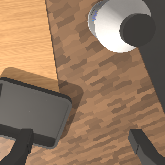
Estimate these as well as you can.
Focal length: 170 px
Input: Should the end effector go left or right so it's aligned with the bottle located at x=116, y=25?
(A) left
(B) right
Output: B
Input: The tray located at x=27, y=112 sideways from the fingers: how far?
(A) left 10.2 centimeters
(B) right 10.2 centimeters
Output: A
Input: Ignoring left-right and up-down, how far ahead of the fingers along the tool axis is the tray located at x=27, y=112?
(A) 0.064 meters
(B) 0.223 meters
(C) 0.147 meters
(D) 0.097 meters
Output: B
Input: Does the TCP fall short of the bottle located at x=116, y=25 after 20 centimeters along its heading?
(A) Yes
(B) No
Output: B
